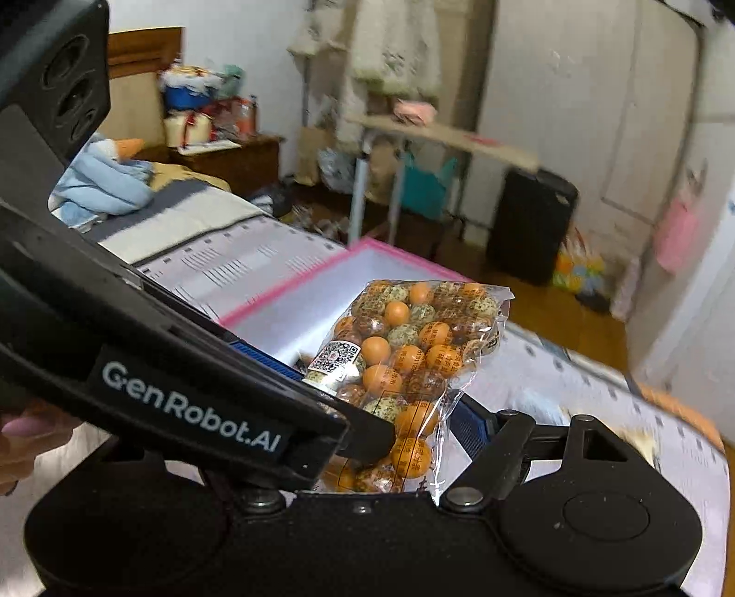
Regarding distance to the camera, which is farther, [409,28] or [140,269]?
[409,28]

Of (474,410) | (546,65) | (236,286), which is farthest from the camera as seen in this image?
(546,65)

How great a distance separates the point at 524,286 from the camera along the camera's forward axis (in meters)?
1.538

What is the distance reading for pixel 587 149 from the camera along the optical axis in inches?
50.40

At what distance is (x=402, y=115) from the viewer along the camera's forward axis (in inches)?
41.28

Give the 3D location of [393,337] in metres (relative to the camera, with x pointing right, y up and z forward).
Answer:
(0.012, -0.018, 0.161)

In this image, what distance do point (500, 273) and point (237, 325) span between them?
4.850ft

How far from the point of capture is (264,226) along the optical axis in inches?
30.57

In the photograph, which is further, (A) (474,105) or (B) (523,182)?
(A) (474,105)

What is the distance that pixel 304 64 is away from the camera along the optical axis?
62.49 inches

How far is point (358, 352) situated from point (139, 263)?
0.660 m

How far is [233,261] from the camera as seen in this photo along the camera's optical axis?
24.40 inches

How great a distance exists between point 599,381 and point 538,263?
1.146 meters

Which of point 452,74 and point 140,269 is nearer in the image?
point 140,269

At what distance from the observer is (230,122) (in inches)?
47.19

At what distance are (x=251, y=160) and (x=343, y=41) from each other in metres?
0.847

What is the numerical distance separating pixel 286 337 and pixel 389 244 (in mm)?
1112

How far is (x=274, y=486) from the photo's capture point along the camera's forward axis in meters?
0.060

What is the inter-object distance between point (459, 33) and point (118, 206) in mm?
1672

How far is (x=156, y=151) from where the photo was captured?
1031 mm

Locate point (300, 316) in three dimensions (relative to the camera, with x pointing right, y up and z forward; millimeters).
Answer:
(-90, -24, 459)

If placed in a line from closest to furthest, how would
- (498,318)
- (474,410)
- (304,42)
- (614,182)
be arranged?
(474,410) → (498,318) → (614,182) → (304,42)

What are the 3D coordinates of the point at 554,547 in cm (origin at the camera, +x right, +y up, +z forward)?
(2.9, -3.8, 3.7)
